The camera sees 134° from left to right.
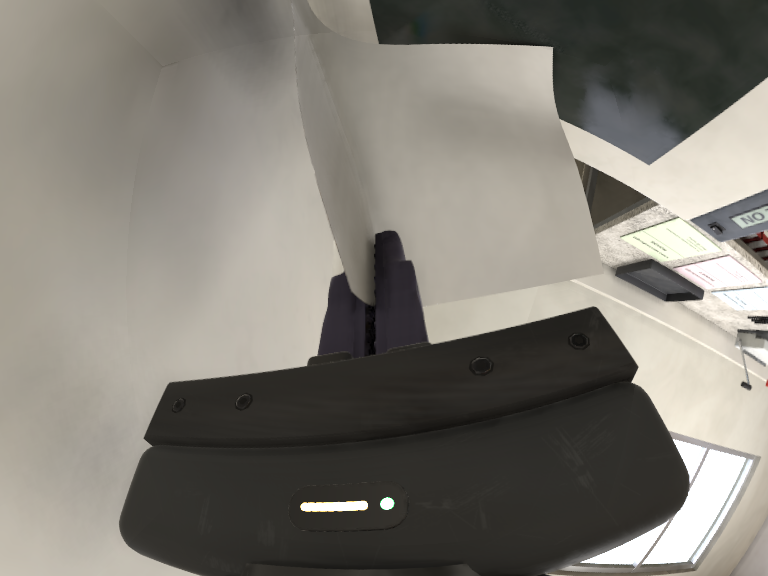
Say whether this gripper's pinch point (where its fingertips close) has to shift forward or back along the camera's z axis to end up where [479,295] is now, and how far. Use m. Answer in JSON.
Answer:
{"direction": "forward", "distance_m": 0.057}

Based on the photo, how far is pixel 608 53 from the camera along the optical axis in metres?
0.177

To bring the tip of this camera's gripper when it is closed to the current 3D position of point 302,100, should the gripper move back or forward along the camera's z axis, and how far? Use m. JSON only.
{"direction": "back", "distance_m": 0.075}

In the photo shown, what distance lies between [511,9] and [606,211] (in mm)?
1457

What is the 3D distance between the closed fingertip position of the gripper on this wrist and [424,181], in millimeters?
84

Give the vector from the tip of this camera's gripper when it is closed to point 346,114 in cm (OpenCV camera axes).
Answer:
(-1.9, -8.9, 2.7)

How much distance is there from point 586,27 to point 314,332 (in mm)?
357

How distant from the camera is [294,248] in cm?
24.7

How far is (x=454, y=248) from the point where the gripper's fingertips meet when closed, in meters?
0.075

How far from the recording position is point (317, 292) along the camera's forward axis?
0.997 feet

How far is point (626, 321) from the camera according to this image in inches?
48.66

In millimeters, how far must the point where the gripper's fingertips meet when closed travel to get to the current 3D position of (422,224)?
63

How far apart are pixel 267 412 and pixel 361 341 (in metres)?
0.037

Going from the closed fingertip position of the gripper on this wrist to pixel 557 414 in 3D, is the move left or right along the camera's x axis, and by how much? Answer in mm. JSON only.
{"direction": "right", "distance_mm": 32}

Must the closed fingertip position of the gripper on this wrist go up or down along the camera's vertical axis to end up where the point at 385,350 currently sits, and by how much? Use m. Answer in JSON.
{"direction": "down", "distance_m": 0.033}

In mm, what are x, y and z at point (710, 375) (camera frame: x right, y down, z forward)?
(1815, 486, 1127)

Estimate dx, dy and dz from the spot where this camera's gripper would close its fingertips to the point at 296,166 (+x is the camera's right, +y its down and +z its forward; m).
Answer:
(-0.066, -0.080, 0.091)

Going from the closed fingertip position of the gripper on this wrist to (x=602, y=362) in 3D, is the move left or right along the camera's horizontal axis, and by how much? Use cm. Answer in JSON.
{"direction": "right", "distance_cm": 4.4}

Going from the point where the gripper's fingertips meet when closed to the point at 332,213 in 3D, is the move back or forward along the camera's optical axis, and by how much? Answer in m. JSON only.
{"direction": "back", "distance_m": 0.072}

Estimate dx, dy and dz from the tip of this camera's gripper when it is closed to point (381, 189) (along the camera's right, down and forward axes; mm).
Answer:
(2, -43, 40)
